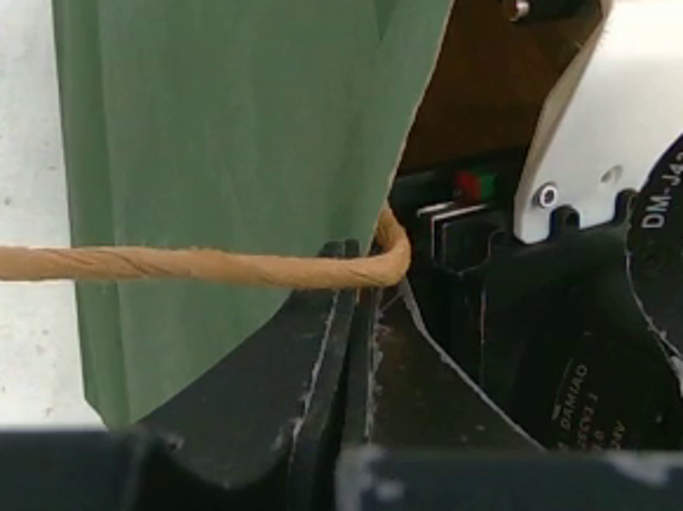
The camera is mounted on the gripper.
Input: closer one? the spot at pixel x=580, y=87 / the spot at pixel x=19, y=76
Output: spot at pixel x=580, y=87
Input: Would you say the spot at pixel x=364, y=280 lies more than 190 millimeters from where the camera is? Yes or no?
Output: No
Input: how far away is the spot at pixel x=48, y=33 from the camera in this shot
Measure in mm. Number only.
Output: 341
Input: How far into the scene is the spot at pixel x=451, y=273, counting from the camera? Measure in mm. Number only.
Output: 191
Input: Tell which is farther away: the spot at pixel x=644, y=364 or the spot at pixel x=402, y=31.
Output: spot at pixel x=644, y=364
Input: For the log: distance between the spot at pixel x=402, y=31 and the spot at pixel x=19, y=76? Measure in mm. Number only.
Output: 239
